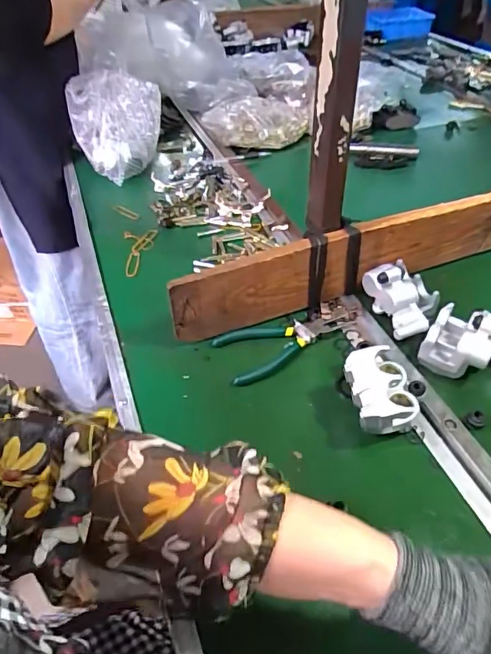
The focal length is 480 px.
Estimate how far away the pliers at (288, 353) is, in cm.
55.5
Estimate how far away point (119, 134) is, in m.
0.79
